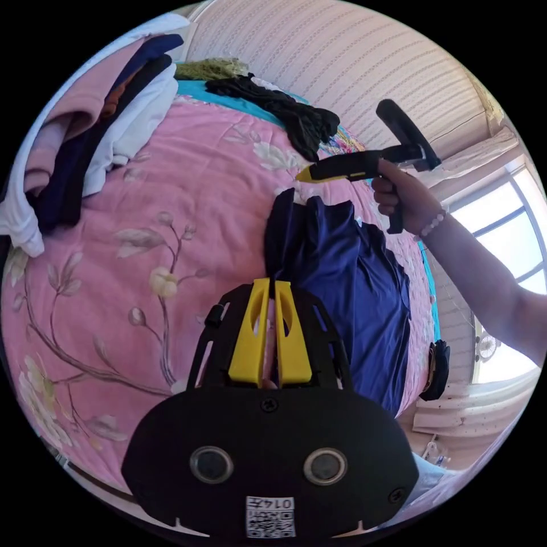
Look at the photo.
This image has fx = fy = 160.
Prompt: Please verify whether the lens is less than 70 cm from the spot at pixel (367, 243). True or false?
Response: true

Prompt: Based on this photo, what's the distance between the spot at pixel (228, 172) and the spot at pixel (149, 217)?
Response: 14.2 cm

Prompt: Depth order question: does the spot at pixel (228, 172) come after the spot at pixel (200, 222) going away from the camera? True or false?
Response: true

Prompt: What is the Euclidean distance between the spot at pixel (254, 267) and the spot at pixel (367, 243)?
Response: 33.7 cm

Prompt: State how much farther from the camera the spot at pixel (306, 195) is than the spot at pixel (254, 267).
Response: 10.8 cm

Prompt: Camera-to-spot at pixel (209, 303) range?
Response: 15.5 cm

